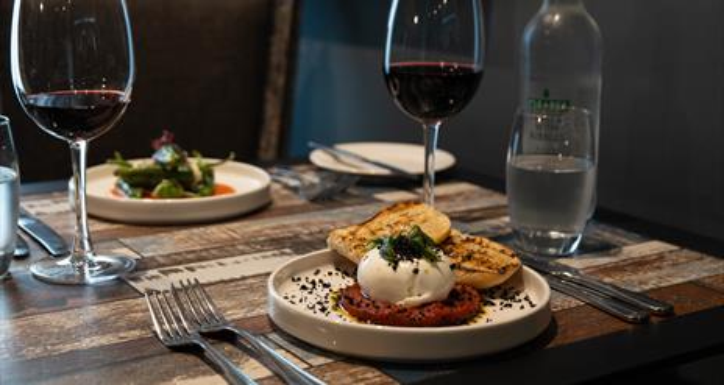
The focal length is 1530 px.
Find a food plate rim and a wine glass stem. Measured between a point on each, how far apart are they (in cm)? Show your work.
Food plate rim: pixel (398, 331), depth ≈ 107.2 cm
Wine glass stem: pixel (80, 206), depth ≈ 129.2 cm
Difference across the image ≈ 27.7 cm
Depth difference = 129.2 - 107.2 = 22.0 cm
Total distance = √(difference across the image² + depth difference²) = √(27.7² + 22.0²) = 35.4 cm
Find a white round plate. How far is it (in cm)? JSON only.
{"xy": [400, 343], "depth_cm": 107.4}
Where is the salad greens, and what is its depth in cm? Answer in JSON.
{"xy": [166, 173], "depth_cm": 155.7}
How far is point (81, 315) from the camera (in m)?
1.18
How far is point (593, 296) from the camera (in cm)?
122.3
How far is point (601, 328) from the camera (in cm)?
116.4
